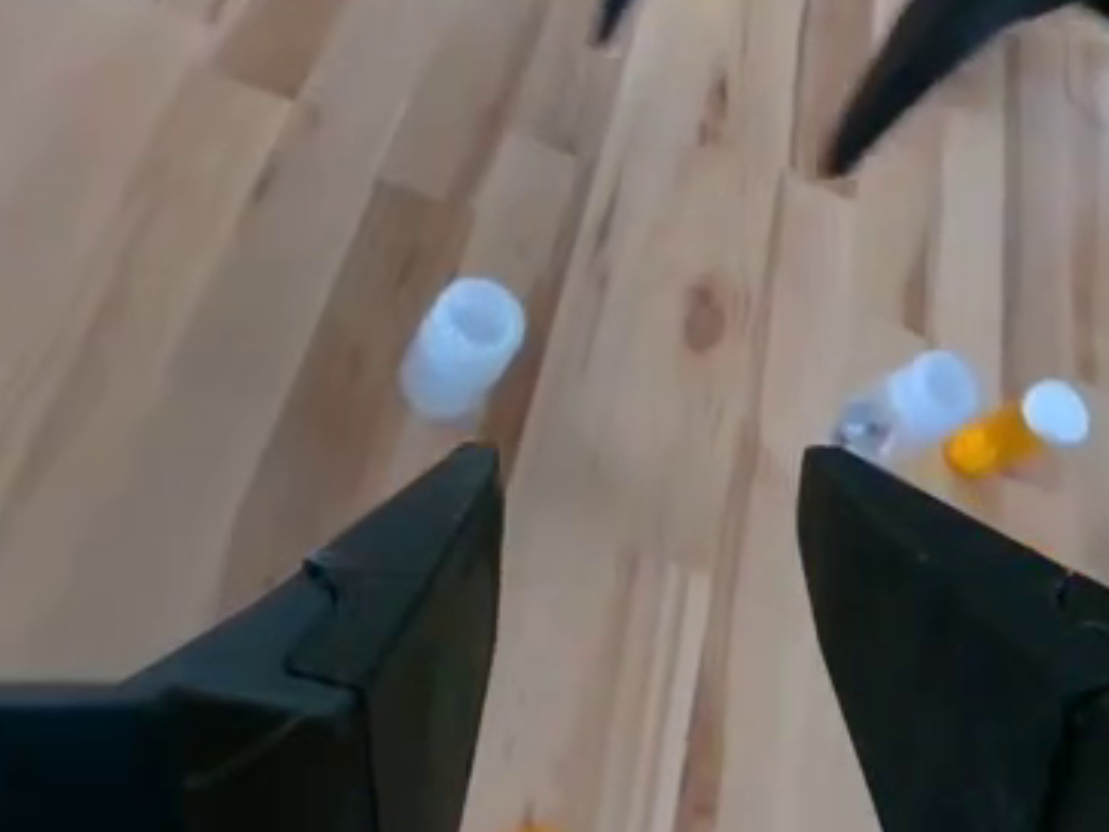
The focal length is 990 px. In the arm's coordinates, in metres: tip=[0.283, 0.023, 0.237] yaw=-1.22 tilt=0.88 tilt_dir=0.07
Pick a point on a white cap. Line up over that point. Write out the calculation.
White cap: at (467, 339)
Going straight down, the gripper lands at: (362, 724)
Error right in the picture ≈ 0.016 m
Error up in the picture ≈ 0.118 m
Picture right, in the arm's axes = (cos(yaw), sin(yaw)) = (cos(-1.22), sin(-1.22)) = (0.344, -0.939)
Picture up, in the arm's axes = (-sin(yaw), cos(yaw)) = (0.939, 0.344)
Move = error right × picture right + error up × picture up = 0.016 × (0.344, -0.939) + 0.118 × (0.939, 0.344) = (0.116, 0.026) m
Target = tip + move = (0.283, 0.023) + (0.116, 0.026) = (0.399, 0.049) m
Length of the move = √(0.116² + 0.026²) = 0.119 m
Lined up to begin with (within 0.02 m)? 0.119 ≥ 0.02, so no
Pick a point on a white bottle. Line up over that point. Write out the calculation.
White bottle: at (900, 419)
Going straight down, the gripper lands at: (362, 724)
Error right in the picture ≈ 0.199 m
Error up in the picture ≈ 0.118 m
Picture right, in the arm's axes = (cos(yaw), sin(yaw)) = (cos(-1.22), sin(-1.22)) = (0.344, -0.939)
Picture up, in the arm's axes = (-sin(yaw), cos(yaw)) = (0.939, 0.344)
Move = error right × picture right + error up × picture up = 0.199 × (0.344, -0.939) + 0.118 × (0.939, 0.344) = (0.179, -0.146) m
Target = tip + move = (0.283, 0.023) + (0.179, -0.146) = (0.462, -0.123) m
Length of the move = √(0.179² + (-0.146)²) = 0.231 m
Lined up to begin with (within 0.02 m)? 0.231 ≥ 0.02, so no
